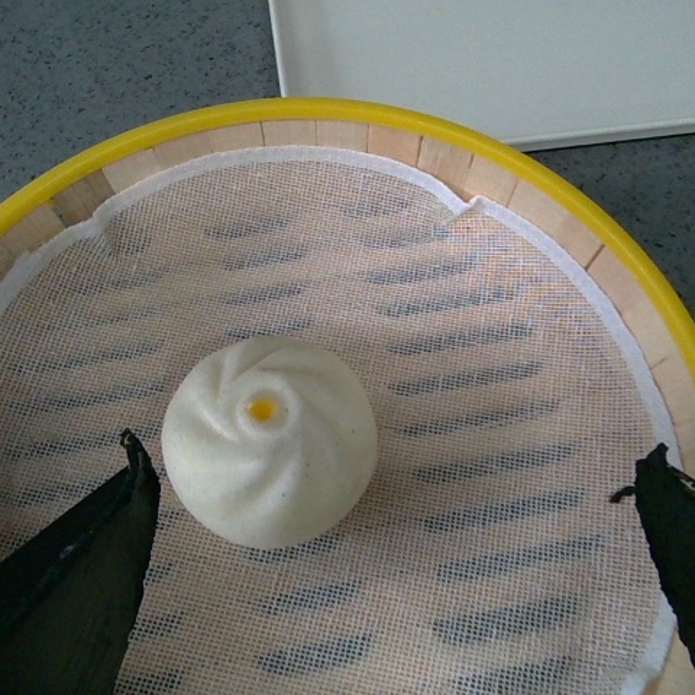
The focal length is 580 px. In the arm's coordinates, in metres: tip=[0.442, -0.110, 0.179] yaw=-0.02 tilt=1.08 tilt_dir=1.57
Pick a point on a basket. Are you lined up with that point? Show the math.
Basket: pixel (455, 138)
Spot straight below the gripper: (375, 558)
Offset right in the image ~ 0.025 m
Offset up in the image ~ 0.112 m
Image right, in the arm's axes = (cos(yaw), sin(yaw)) = (cos(-0.02), sin(-0.02)) = (1.000, -0.020)
Image up, in the arm's axes = (-sin(yaw), cos(yaw)) = (0.020, 1.000)
Move = offset right * image right + offset up * image up = 0.025 * (1.000, -0.020) + 0.112 * (0.020, 1.000) = (0.027, 0.112) m
Target = tip + move = (0.442, -0.110) + (0.027, 0.112) = (0.469, 0.002) m
Distance to move = sqrt(0.027**2 + 0.112**2) = 0.115 m
Lined up (within 0.02 m)? 0.115 >= 0.02, so no
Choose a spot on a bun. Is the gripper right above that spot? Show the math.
Bun: pixel (270, 440)
Spot straight below the gripper: (375, 558)
Offset right in the image ~ -0.025 m
Offset up in the image ~ 0.017 m
Image right, in the arm's axes = (cos(yaw), sin(yaw)) = (cos(-0.02), sin(-0.02)) = (1.000, -0.020)
Image up, in the arm's axes = (-sin(yaw), cos(yaw)) = (0.020, 1.000)
Move = offset right * image right + offset up * image up = -0.025 * (1.000, -0.020) + 0.017 * (0.020, 1.000) = (-0.025, 0.018) m
Target = tip + move = (0.442, -0.110) + (-0.025, 0.018) = (0.417, -0.092) m
Distance to move = sqrt((-0.025)**2 + 0.018**2) = 0.031 m
Lined up (within 0.02 m)? 0.031 >= 0.02, so no
